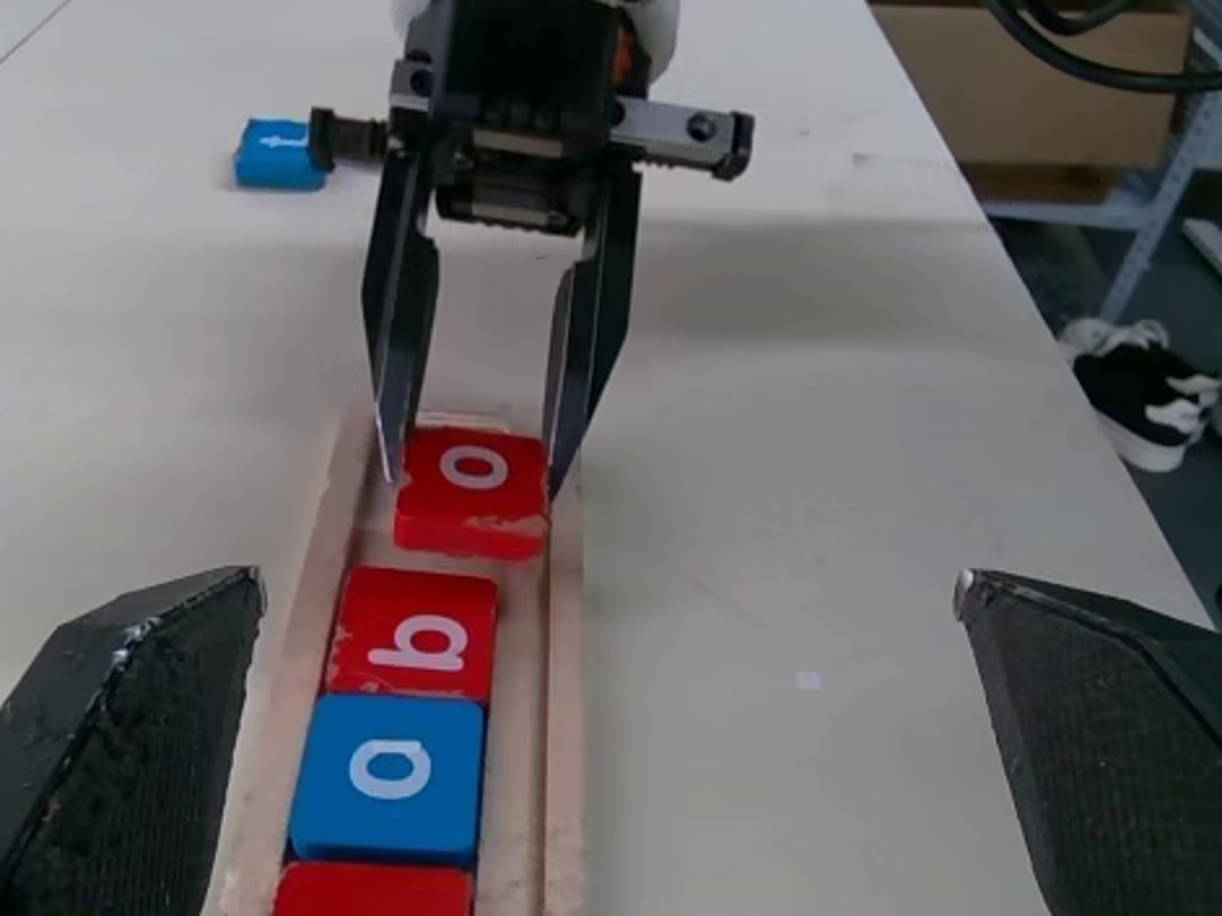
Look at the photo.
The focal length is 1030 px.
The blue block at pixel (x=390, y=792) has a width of 3 cm.
